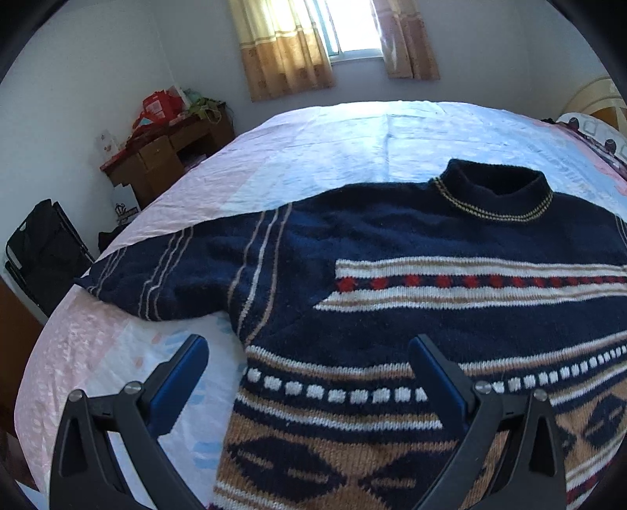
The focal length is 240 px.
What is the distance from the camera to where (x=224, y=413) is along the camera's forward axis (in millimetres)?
134

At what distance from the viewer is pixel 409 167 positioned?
31.9 centimetres

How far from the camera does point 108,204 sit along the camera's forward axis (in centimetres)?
138.8

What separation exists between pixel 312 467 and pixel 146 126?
1.852 m

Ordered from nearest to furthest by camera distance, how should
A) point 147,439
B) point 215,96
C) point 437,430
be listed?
point 147,439, point 437,430, point 215,96

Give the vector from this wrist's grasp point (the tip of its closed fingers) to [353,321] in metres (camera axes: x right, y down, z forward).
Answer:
(0.032, 0.001, 0.026)

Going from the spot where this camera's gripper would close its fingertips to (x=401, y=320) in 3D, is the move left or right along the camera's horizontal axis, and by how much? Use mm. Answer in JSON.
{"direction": "right", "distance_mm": 63}

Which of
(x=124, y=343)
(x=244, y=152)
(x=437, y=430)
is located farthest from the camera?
(x=244, y=152)

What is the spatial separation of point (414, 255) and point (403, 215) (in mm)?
58

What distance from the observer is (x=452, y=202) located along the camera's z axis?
217 mm

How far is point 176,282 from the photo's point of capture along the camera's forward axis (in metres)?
0.233

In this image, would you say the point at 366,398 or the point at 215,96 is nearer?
the point at 366,398

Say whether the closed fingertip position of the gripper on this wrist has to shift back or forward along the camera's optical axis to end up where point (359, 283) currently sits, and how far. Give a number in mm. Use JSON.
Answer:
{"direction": "forward", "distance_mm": 48}

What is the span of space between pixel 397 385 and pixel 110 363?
0.267 meters

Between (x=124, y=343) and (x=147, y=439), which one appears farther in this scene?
(x=124, y=343)

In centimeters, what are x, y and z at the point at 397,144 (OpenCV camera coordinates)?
(17.6, -23.7, 39.7)

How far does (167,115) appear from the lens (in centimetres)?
153.2

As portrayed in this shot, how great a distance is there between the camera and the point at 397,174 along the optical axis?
0.307 meters

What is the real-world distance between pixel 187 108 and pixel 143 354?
237.9cm

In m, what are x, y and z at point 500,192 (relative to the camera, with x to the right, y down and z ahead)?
(0.224, -0.087, 0.199)

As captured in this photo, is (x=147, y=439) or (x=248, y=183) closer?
(x=147, y=439)

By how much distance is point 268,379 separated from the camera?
0.448 ft

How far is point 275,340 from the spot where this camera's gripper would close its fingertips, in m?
0.034

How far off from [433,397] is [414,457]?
0.151ft

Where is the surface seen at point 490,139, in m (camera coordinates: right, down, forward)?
(0.424, -0.295, 0.368)

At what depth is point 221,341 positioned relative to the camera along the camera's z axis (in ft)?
0.595

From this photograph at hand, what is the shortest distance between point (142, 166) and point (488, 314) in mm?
1738
